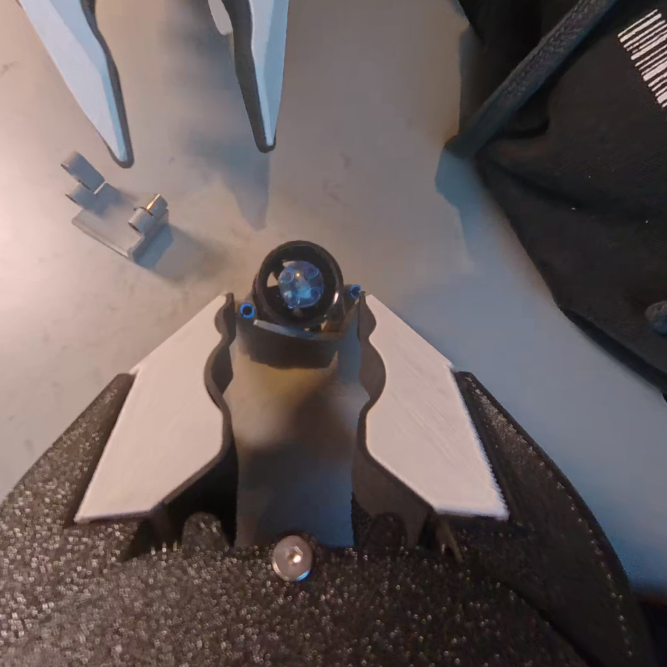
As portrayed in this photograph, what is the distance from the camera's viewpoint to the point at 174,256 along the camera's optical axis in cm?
15.2

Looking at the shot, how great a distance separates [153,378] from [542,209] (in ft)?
0.545

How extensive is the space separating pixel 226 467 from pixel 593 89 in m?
0.170

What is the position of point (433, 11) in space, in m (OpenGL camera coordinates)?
(0.058, 0.192, -0.218)

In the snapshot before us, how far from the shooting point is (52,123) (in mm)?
157

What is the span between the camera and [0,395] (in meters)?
0.125

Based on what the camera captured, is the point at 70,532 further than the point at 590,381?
No

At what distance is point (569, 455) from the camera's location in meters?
0.161

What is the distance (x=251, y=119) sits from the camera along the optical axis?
0.412 feet

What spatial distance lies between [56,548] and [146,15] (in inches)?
9.82

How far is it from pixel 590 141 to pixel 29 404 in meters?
0.229

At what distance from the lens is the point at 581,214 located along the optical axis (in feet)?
0.481

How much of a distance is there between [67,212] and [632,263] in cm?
22.8

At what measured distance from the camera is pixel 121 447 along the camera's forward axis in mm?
69

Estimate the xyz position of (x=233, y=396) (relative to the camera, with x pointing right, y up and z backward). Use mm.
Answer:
(-42, -26, -142)

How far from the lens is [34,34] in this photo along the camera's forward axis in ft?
0.550

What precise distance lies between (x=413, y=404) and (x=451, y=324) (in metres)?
0.091

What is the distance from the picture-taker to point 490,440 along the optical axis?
7.8 centimetres

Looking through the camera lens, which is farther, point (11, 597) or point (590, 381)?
point (590, 381)

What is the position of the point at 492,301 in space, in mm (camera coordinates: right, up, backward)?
(74, 15, -175)
